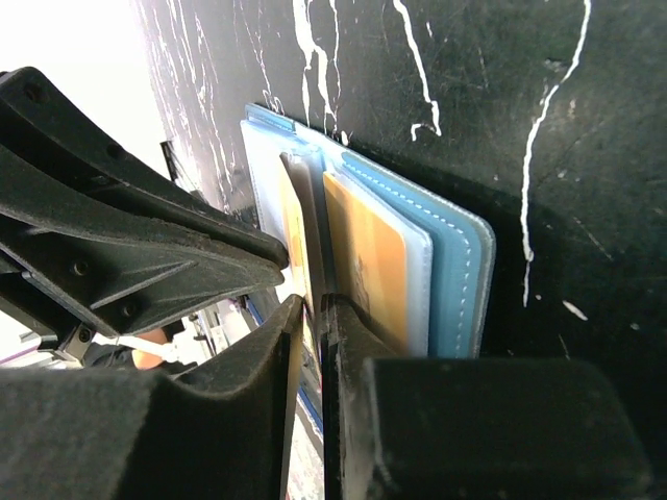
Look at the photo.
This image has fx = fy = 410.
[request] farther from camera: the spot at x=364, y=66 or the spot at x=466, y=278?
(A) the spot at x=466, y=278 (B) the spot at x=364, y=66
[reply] (B)
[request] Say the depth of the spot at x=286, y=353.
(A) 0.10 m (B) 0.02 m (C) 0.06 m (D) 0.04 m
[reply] (A)
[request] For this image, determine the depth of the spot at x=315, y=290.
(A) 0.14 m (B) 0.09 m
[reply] (A)
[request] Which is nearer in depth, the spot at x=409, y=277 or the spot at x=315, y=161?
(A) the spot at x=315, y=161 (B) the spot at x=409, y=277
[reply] (B)
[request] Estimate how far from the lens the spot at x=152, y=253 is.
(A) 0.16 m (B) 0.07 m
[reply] (A)
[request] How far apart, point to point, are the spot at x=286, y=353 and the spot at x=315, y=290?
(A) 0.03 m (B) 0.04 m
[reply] (B)
